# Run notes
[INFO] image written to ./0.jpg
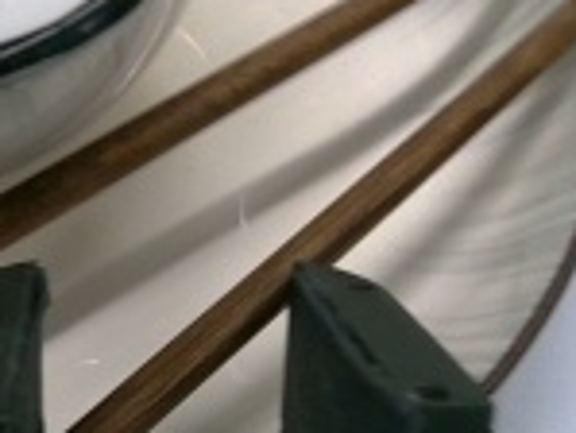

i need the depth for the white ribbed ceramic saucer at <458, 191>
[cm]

I'd estimate 14.6 centimetres.

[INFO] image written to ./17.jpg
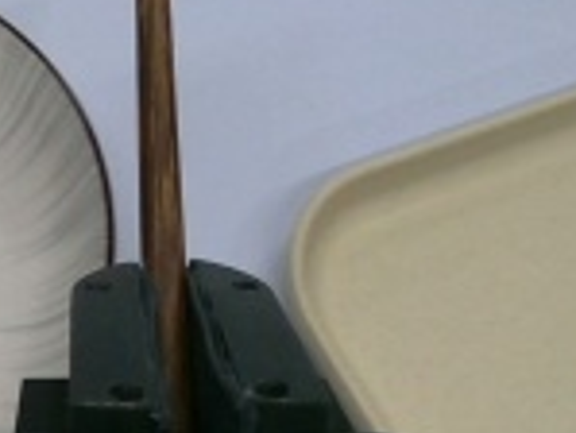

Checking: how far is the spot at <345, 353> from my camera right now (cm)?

It's 19.3 centimetres away.

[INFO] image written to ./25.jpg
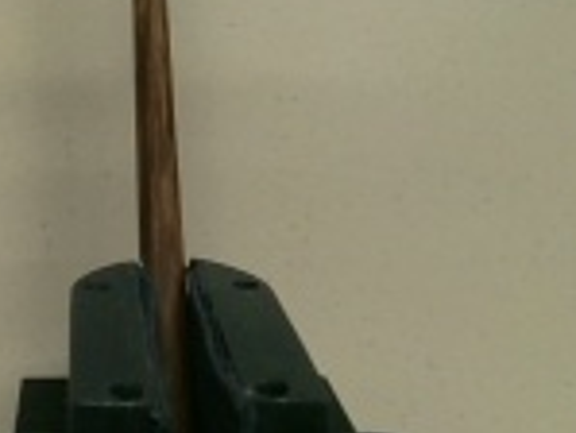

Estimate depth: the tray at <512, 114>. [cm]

The camera is 17.3 centimetres from the tray at <512, 114>.

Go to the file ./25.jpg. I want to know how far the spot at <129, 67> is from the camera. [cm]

The spot at <129, 67> sits about 15.0 centimetres away.

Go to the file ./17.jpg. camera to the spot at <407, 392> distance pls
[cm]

19.1 centimetres, roughly.

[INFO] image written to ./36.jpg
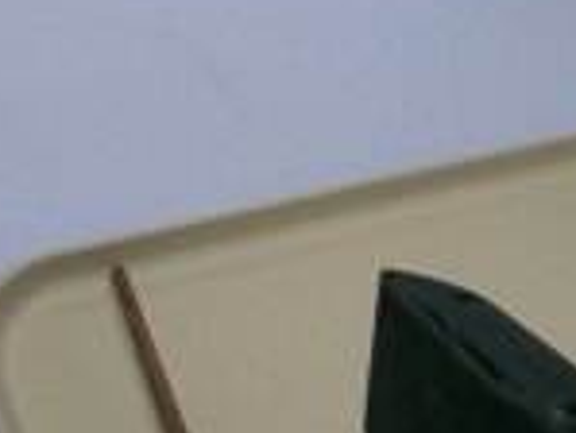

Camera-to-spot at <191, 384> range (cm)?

It's 24.3 centimetres away.

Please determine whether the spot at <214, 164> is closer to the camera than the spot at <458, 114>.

yes

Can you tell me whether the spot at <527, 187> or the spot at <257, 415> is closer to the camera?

Closer: the spot at <257, 415>

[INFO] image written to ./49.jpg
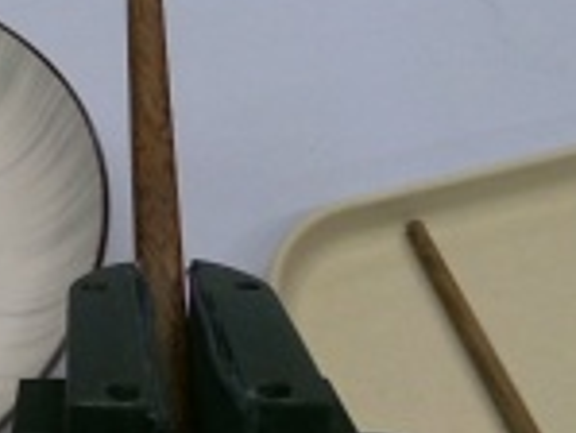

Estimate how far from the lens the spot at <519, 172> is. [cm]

Looks like 25.6 centimetres.

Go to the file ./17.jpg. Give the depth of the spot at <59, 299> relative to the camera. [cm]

Approximately 17.3 centimetres.

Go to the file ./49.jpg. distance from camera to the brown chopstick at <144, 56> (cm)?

I'd say 11.5 centimetres.

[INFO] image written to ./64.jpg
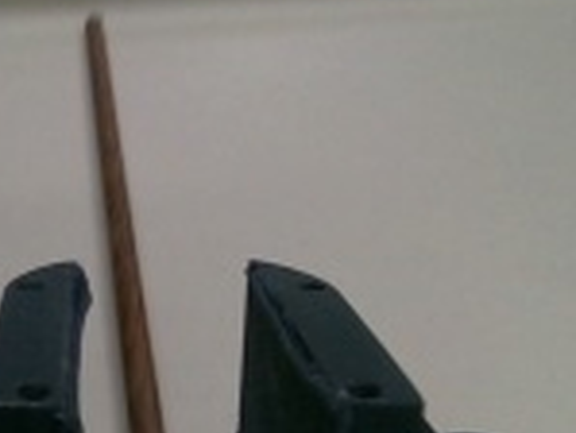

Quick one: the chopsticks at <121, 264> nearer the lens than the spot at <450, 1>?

yes

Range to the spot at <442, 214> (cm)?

22.2 centimetres.

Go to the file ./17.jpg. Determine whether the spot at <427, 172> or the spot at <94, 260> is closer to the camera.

That's the spot at <94, 260>.

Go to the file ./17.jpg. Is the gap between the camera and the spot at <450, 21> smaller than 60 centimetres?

yes

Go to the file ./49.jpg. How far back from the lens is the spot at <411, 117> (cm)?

I'd say 28.1 centimetres.

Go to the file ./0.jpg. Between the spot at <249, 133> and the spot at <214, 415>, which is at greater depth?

The spot at <249, 133>, I'd say.

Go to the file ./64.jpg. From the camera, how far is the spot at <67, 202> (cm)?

Around 18.7 centimetres.

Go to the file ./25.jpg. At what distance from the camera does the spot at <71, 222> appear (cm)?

Maybe 12.7 centimetres.

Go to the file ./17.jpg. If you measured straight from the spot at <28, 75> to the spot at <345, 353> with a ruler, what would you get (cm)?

9.7 centimetres or so.

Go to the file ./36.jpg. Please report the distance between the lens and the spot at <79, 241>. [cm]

Roughly 27.5 centimetres.

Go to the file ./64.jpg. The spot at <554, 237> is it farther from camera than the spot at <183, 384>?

yes

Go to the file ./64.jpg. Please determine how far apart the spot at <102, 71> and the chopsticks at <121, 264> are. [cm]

It's about 6.6 centimetres.

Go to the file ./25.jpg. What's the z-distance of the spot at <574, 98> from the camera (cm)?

It's about 18.0 centimetres away.

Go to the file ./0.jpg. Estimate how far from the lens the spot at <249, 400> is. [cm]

Approximately 13.1 centimetres.

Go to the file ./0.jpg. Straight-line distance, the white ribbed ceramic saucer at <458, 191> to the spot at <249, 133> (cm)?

Roughly 3.8 centimetres.

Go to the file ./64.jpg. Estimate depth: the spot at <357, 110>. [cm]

About 24.2 centimetres from the camera.

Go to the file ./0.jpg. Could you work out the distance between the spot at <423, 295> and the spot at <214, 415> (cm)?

It comes to 3.7 centimetres.

